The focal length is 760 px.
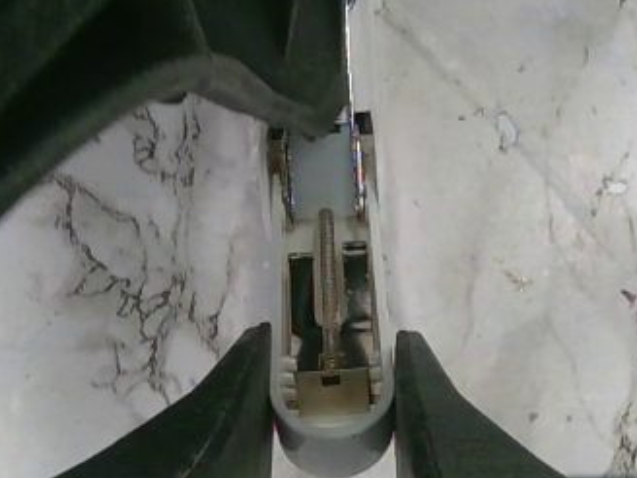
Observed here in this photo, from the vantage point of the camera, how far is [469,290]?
19.1 centimetres

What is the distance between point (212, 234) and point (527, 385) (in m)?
0.090

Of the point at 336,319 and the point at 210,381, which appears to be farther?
the point at 336,319

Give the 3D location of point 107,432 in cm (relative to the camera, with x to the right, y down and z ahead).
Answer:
(-5.5, 5.1, 20.3)

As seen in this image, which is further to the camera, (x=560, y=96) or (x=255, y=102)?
(x=560, y=96)

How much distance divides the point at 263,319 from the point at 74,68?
133mm

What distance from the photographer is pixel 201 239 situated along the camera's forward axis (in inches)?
7.59

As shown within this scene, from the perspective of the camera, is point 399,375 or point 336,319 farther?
point 336,319

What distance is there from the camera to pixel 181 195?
0.191 m

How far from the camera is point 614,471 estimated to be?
19.7 centimetres

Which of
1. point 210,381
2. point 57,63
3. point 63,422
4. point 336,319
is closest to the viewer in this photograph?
point 57,63

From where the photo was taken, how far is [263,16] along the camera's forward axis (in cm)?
12.3

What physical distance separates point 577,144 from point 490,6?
0.039 metres

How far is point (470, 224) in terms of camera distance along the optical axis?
0.617 feet

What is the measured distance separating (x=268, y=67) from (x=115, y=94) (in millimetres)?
62

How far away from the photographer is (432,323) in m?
0.193

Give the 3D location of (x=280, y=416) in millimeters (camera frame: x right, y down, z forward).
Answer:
(-6, 29, 126)

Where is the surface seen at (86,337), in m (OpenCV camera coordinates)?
(-0.059, 0.025, 0.199)

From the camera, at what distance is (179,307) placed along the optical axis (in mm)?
196

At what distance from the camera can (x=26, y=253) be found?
196mm

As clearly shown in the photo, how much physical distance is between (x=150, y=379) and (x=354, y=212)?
0.244 ft

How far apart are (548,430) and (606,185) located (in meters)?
0.066

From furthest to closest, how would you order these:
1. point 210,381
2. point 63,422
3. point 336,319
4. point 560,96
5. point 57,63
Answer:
point 63,422, point 560,96, point 336,319, point 210,381, point 57,63
